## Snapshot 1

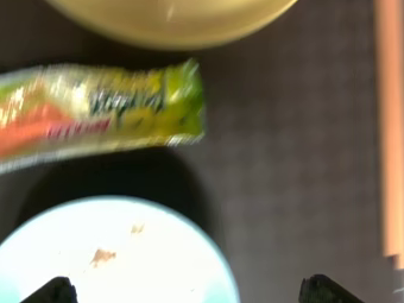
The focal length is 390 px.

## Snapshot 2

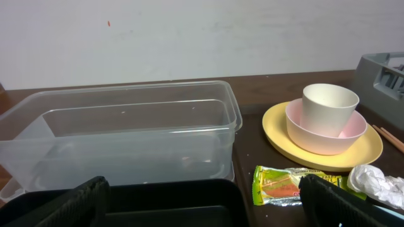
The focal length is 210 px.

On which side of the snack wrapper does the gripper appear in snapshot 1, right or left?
right
